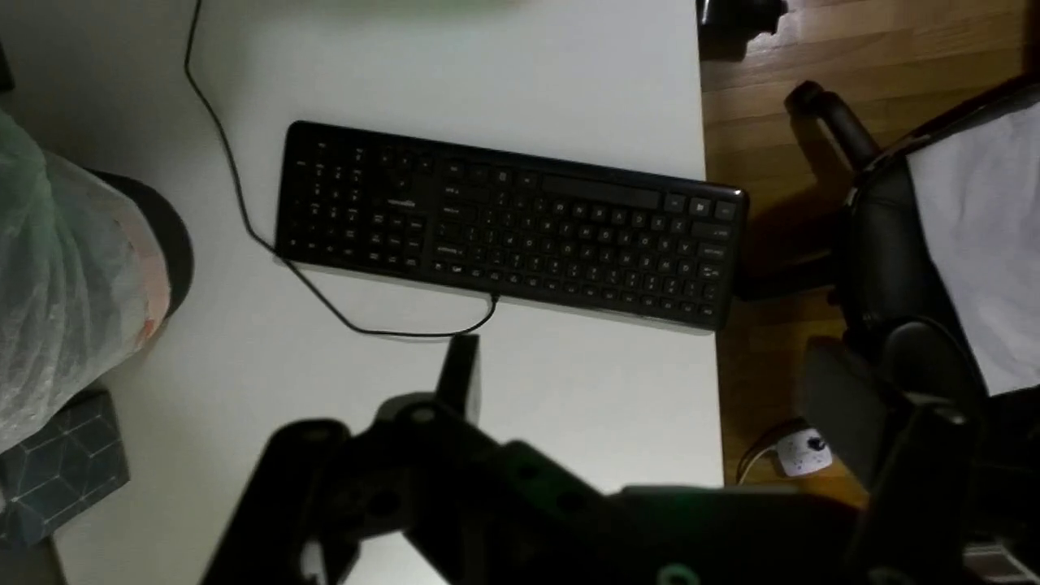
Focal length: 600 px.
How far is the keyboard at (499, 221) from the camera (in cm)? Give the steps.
Real span ≈ 45.1 cm
Endpoints: (281, 185), (736, 260)
Apparent span = √((736 - 281)² + (260 - 185)²) = 461 px
Distance from the camera = focal length · real span / apparent span = 600 · 45.1 / 461 = 58.7 cm
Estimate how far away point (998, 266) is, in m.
0.794
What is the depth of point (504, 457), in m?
0.094
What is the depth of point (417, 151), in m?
0.574
